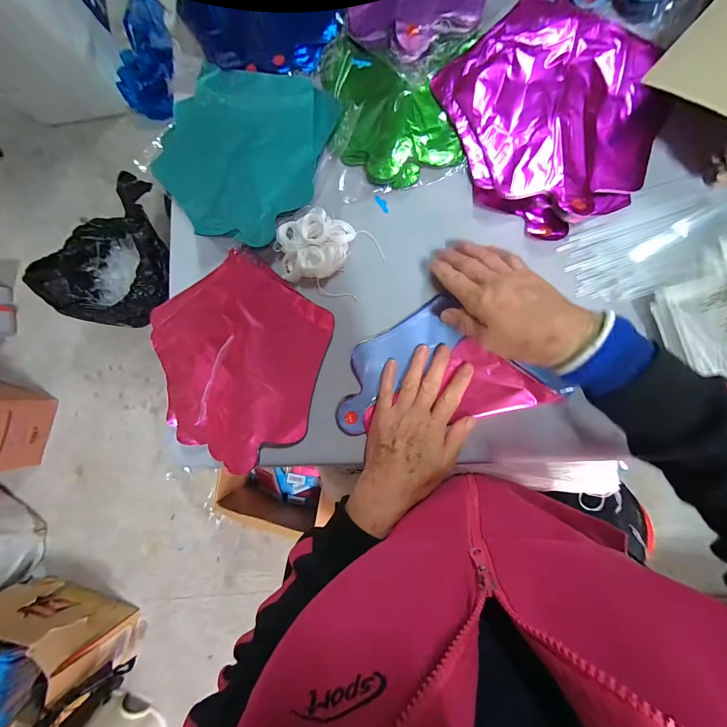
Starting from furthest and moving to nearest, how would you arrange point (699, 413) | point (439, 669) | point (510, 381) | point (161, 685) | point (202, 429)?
point (161, 685) > point (202, 429) > point (510, 381) > point (699, 413) > point (439, 669)

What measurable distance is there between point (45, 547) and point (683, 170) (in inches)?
81.22

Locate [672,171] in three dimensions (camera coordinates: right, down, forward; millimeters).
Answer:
(347, -215, 344)

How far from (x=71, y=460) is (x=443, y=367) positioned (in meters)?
1.604

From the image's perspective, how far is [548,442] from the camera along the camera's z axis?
34.9 centimetres

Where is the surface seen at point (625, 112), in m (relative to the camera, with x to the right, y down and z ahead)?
(0.298, -0.286, 0.349)

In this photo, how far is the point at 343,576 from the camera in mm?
245

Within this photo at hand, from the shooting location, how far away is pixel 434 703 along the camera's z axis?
13.9cm

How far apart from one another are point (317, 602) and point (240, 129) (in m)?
0.534

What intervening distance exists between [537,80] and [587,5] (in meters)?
0.113

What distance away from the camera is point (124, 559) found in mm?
1175

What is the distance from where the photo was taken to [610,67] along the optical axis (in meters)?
0.350

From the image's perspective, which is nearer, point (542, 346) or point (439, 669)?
point (439, 669)

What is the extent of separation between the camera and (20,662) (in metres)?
0.931

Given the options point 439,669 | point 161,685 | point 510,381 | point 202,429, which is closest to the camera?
point 439,669

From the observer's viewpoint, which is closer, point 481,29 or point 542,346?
point 542,346

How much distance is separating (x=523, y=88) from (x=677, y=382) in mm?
364

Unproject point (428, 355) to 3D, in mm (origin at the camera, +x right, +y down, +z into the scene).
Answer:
(76, -9, 359)

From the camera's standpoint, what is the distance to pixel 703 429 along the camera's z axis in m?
0.216

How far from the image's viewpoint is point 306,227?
38.0 centimetres

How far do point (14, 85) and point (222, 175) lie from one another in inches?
61.45

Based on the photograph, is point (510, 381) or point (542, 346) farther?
point (510, 381)

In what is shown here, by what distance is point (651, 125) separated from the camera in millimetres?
347
